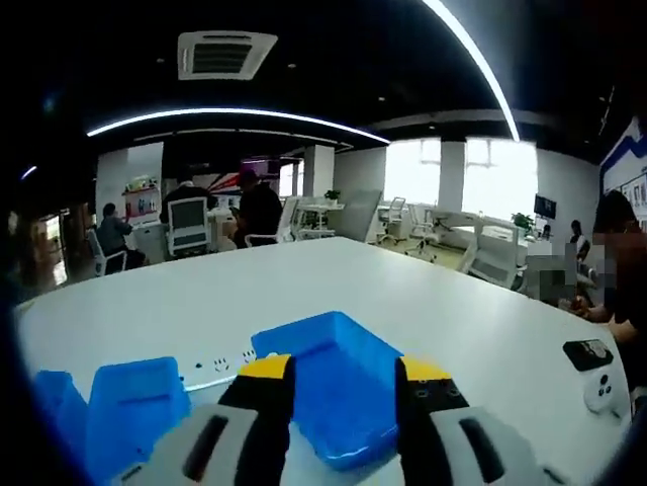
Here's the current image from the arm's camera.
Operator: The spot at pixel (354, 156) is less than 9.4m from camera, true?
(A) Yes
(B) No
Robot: A
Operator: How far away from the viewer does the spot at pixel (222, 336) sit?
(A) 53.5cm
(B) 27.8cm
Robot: B
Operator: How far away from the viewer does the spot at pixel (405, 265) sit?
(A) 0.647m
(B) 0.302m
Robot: A
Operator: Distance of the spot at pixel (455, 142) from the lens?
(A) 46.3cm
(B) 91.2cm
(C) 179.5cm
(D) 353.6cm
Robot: D
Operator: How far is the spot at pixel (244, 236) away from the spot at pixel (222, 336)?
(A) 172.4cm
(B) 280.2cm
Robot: A
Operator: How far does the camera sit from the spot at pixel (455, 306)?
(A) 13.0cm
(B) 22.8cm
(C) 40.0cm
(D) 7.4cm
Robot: C
